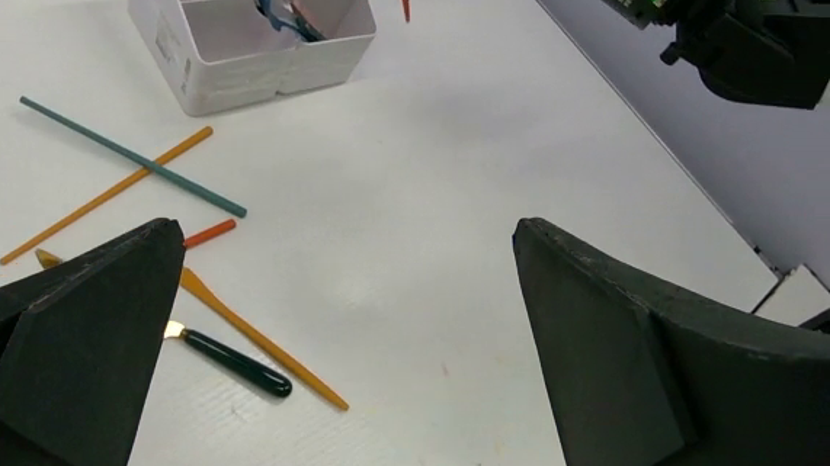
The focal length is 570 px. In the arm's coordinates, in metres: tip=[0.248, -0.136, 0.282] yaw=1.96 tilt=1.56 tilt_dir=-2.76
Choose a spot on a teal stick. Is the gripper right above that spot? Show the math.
Teal stick: pixel (188, 186)
Going straight down, the gripper lands at: (189, 451)
Offset right in the image ≈ -0.037 m
Offset up in the image ≈ 0.187 m
Image right, in the arm's axes = (cos(yaw), sin(yaw)) = (cos(1.96), sin(1.96)) = (-0.379, 0.925)
Image up, in the arm's axes = (-sin(yaw), cos(yaw)) = (-0.925, -0.379)
Move = offset right × image right + offset up × image up = -0.037 × (-0.379, 0.925) + 0.187 × (-0.925, -0.379) = (-0.159, -0.105) m
Target = tip + move = (0.248, -0.136) + (-0.159, -0.105) = (0.089, -0.241) m
Distance to move = √((-0.159)² + (-0.105)²) = 0.191 m
Lined up (within 0.02 m)? 0.191 ≥ 0.02, so no
